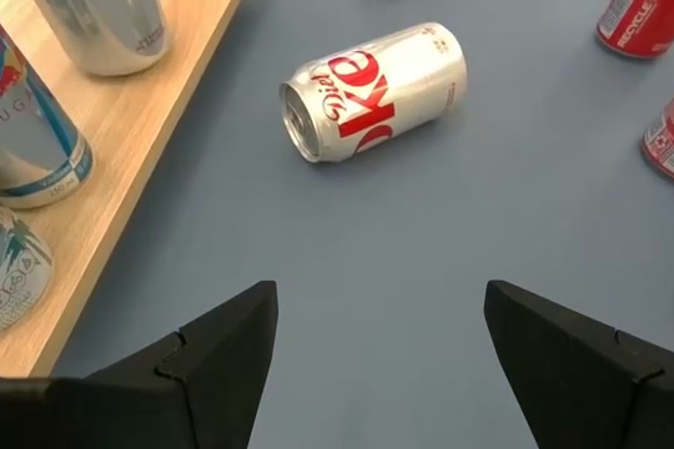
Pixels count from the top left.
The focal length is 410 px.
<question>If a gripper meant to grasp the leftmost of the silver-and-red can at (642,24) or the silver-red can at (383,86) in the image slipped onto the other one, which did it end up grasping?</question>
<answer>the silver-and-red can</answer>
<question>If the robot was trying to centre the silver-and-red can at (642,24), did its aim overshoot to the left?</question>
<answer>yes</answer>
<question>From the camera's view, the silver-red can at (383,86) is not on which side of the slim can at (11,136): left or right?</question>
<answer>left</answer>
<question>Towing the silver-and-red can at (642,24) and the silver can at (111,35) away from the lens together, is the silver-and-red can at (642,24) the trailing one?</question>
<answer>no</answer>
<question>Because of the slim can at (11,136), which side of the frame is the risky lane, right or left?</question>
<answer>left</answer>
<question>If you read the image row by row starting at the top edge, which of the slim can at (11,136) or the silver-and-red can at (642,24) comes up first?</question>
<answer>the silver-and-red can</answer>
